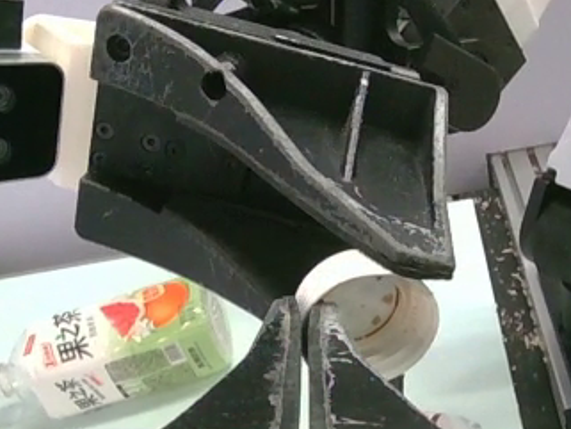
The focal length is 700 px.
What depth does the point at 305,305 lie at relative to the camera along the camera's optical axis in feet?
0.47

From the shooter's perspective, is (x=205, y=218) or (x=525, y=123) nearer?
(x=205, y=218)

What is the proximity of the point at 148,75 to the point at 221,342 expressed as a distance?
1.466ft

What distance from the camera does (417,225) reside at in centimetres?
15.6

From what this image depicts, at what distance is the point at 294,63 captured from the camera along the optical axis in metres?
0.20

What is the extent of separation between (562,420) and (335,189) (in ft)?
1.38

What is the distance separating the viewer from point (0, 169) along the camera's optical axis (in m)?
0.23

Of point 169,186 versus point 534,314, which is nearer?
point 169,186

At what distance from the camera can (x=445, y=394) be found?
0.55m

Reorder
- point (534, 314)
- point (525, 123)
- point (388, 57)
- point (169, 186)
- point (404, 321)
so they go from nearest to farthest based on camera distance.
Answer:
point (404, 321) → point (169, 186) → point (388, 57) → point (534, 314) → point (525, 123)

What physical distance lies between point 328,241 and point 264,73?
0.05 metres

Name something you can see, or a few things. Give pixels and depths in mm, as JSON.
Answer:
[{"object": "cap", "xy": [372, 317], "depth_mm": 151}]

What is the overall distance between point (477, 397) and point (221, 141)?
1.384 ft

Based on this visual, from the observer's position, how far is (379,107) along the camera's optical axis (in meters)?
0.20

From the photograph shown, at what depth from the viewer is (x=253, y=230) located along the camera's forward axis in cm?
20.5

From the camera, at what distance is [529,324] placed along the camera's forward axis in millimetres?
594

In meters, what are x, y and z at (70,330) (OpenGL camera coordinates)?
(-0.191, -0.103, -0.623)

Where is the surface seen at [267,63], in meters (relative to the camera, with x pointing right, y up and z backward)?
(-0.005, 0.043, -0.201)
